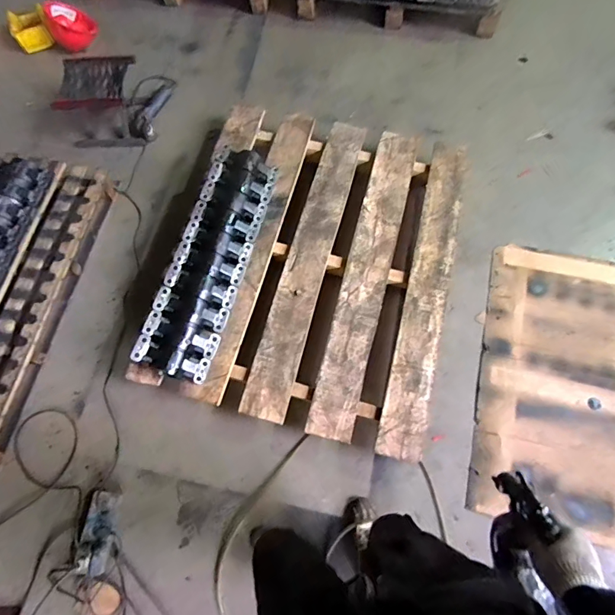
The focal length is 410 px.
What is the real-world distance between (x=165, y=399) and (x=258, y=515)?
1.575 ft

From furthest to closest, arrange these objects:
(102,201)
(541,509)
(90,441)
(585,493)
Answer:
(102,201), (90,441), (585,493), (541,509)

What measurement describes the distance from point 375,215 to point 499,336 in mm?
594

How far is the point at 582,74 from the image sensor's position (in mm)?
1506

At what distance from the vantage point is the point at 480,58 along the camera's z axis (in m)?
1.601

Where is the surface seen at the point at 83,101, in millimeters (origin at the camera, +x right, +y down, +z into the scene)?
(-882, -812, 1632)

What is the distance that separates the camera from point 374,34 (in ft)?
5.911

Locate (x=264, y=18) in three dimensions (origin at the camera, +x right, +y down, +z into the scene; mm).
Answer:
(-198, -1331, 1903)

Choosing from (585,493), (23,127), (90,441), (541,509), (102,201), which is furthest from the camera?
(23,127)

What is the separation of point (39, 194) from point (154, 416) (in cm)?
92.6

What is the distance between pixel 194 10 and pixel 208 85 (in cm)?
35.4

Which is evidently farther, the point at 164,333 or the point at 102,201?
the point at 102,201

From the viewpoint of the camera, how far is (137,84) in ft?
5.960

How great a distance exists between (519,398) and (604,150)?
100.9cm

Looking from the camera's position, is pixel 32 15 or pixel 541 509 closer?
pixel 541 509

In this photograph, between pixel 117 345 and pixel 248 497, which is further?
pixel 117 345

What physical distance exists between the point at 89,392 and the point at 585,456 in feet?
5.387

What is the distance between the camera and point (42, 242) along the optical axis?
1.539 m

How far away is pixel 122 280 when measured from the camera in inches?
62.78

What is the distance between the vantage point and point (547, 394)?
1.325 meters

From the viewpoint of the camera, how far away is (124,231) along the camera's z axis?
1614mm

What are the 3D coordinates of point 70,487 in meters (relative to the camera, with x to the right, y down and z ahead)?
(-0.786, 0.595, 1.370)

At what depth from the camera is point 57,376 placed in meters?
1.466
